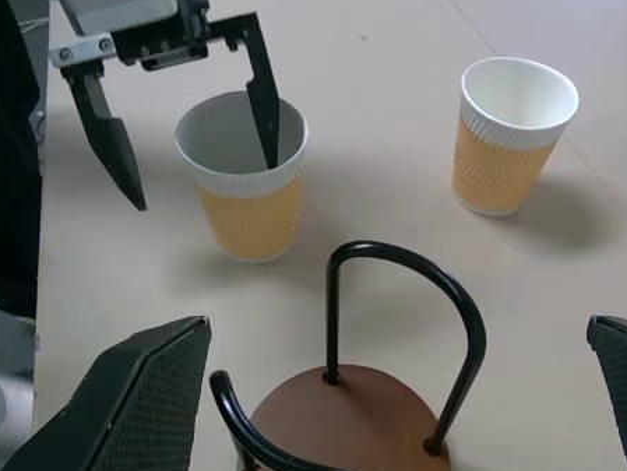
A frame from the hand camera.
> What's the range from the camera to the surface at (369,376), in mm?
293 millimeters.
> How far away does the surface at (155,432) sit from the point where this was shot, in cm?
8 centimeters.
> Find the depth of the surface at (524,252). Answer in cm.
36 centimeters.
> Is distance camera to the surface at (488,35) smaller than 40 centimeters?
No.
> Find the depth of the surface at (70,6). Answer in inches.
9 inches.
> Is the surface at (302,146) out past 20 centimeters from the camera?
Yes.
